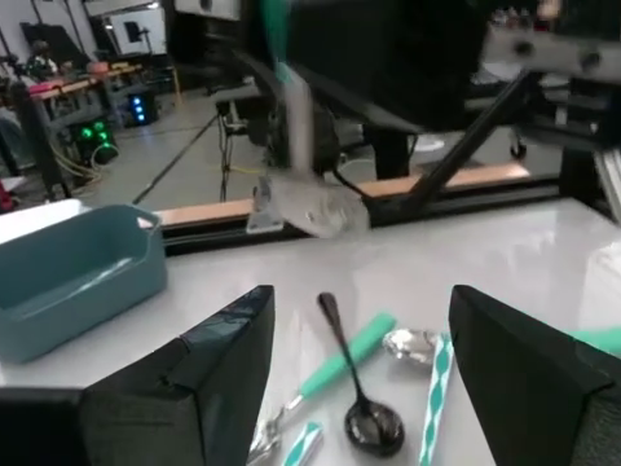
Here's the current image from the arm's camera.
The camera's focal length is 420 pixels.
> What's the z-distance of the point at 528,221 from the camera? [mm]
The range from the camera to the point at 528,221 is 508 millimetres.
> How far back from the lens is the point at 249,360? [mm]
From the viewpoint of this photo, the point at 249,360 is 80 millimetres away.
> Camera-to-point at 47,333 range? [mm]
From the lens, the point at 47,333 is about 401 millimetres away.
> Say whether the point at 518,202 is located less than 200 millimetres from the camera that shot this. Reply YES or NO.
NO
